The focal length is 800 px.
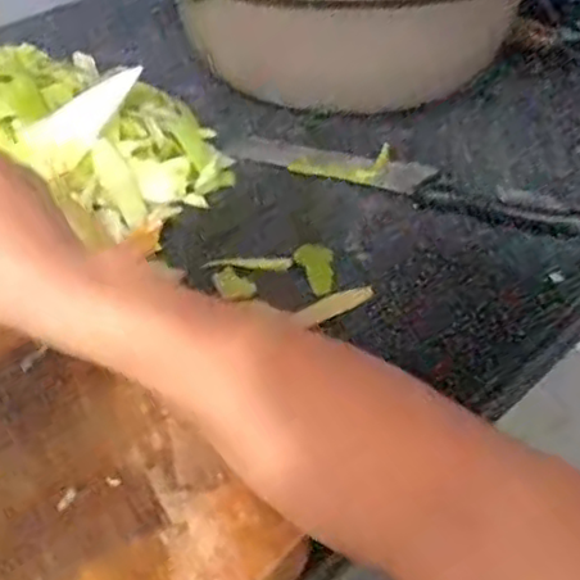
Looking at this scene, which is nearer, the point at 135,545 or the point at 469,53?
the point at 135,545

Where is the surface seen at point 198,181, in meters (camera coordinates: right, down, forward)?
(-0.073, -0.083, 0.636)

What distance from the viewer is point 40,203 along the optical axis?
0.34 metres

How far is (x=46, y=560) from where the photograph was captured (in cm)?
32.1

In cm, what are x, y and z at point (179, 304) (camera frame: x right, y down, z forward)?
(-4.8, 0.6, 34.3)

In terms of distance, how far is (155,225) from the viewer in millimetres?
581

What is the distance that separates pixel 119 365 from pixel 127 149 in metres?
0.34

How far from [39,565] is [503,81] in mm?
518

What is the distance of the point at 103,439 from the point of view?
1.251ft

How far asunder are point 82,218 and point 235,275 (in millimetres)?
123

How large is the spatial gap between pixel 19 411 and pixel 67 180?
253mm

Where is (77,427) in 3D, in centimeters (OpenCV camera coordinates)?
(-10.6, 6.8, 38.6)

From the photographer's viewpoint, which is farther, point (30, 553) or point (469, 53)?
point (469, 53)

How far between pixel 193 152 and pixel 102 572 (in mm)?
395

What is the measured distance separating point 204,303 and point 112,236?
25.9 centimetres

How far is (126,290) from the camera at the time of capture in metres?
0.34

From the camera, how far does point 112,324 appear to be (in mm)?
331

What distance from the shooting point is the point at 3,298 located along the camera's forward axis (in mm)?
322

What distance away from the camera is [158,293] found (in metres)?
0.34

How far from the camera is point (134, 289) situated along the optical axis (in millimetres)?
337
